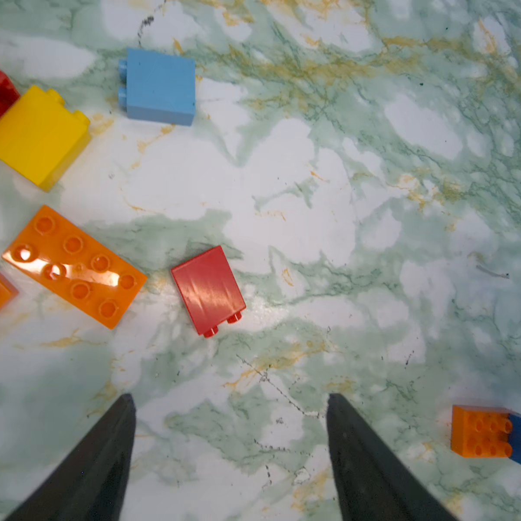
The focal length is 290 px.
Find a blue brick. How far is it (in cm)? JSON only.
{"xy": [157, 94], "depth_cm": 16.5}
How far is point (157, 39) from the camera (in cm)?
18.5
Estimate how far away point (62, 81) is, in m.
0.166
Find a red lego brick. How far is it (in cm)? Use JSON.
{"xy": [207, 285], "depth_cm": 16.7}
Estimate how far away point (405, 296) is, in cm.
22.7
